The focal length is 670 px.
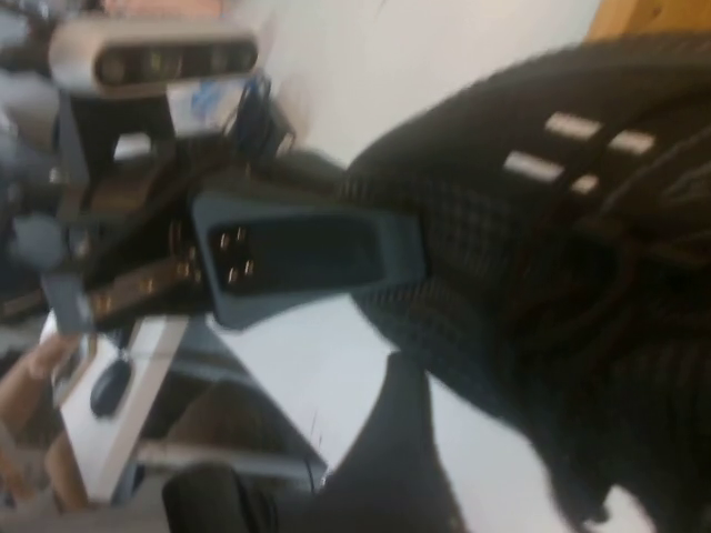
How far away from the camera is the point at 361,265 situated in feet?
0.643

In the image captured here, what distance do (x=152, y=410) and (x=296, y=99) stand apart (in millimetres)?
644

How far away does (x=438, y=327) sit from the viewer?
0.574 feet

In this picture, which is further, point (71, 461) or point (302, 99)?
point (71, 461)

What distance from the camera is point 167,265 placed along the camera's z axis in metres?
0.220

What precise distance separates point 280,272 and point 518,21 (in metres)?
0.446

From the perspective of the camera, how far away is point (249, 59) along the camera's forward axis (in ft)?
0.920

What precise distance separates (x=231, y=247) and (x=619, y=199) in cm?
12.5

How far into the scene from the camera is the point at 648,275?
119 millimetres

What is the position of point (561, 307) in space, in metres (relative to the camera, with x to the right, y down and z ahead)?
(0.043, 0.007, 0.133)

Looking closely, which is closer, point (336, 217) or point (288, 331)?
point (336, 217)

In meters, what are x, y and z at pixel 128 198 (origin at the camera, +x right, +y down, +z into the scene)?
(-0.078, -0.027, 0.242)

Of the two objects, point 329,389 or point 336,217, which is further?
point 329,389

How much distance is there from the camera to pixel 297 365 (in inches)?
29.05

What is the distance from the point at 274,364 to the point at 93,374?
635mm

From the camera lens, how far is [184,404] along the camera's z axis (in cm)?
125.7

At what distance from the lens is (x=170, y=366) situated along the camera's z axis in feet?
3.736

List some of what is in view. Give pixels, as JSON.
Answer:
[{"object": "shoe", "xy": [556, 278]}]
